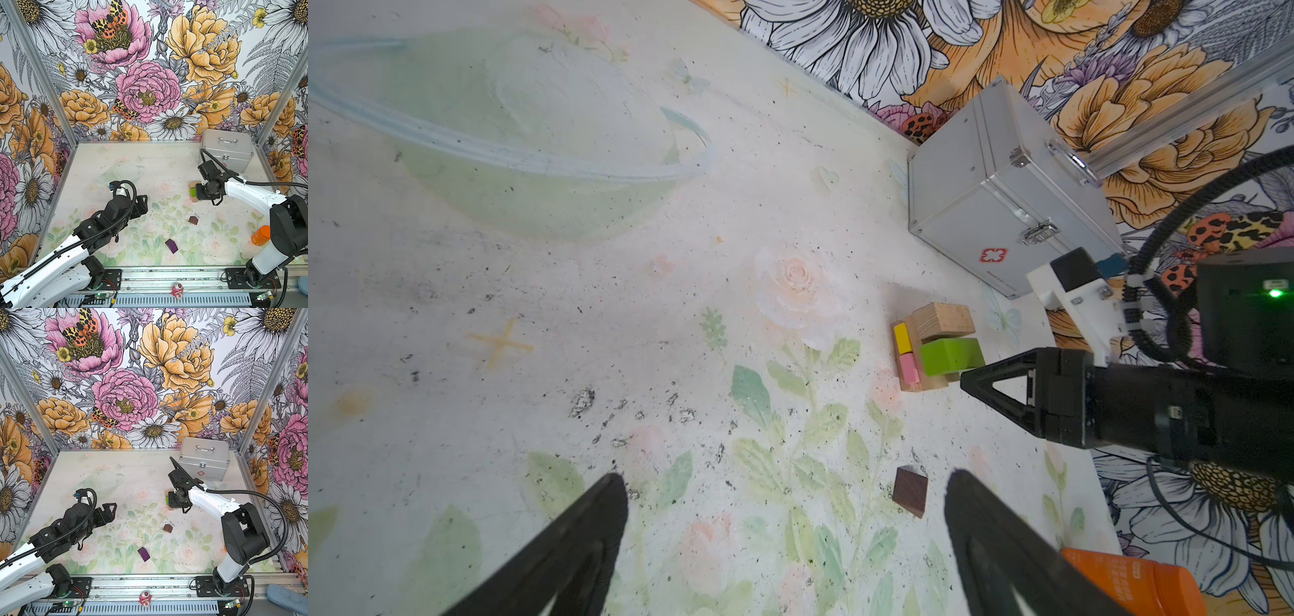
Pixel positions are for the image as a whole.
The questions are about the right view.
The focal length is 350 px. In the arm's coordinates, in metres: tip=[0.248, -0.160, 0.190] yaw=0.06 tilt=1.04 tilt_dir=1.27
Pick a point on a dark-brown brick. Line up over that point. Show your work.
Dark-brown brick: pixel (909, 492)
Spot straight below the gripper: (646, 491)
Offset right in the picture: about 0.237 m
Offset up in the picture: about -0.004 m
Picture right, in the arm's axes = (cos(yaw), sin(yaw)) = (cos(0.06), sin(0.06)) = (0.998, 0.060)
Picture up, in the arm's axes = (-sin(yaw), cos(yaw)) = (-0.060, 0.998)
Move = offset right * picture right + offset up * picture up = 0.237 * (0.998, 0.060) + (-0.004) * (-0.060, 0.998) = (0.237, 0.010) m
Goal = tip + move = (0.248, -0.160) + (0.237, 0.010) = (0.485, -0.150) m
Distance to move = sqrt(0.237^2 + 0.010^2) = 0.237 m
Lined up before moving (within 0.02 m)? 0.237 >= 0.02, so no
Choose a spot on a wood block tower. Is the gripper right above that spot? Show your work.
Wood block tower: pixel (930, 381)
Spot straight below the gripper: (646, 491)
Offset right in the picture: about 0.252 m
Offset up in the picture: about 0.089 m
Picture right, in the arm's axes = (cos(yaw), sin(yaw)) = (cos(0.06), sin(0.06)) = (0.998, 0.060)
Picture up, in the arm's axes = (-sin(yaw), cos(yaw)) = (-0.060, 0.998)
Move = offset right * picture right + offset up * picture up = 0.252 * (0.998, 0.060) + 0.089 * (-0.060, 0.998) = (0.246, 0.104) m
Goal = tip + move = (0.248, -0.160) + (0.246, 0.104) = (0.494, -0.056) m
Distance to move = sqrt(0.246^2 + 0.104^2) = 0.267 m
Lined up (within 0.02 m)? 0.267 >= 0.02, so no
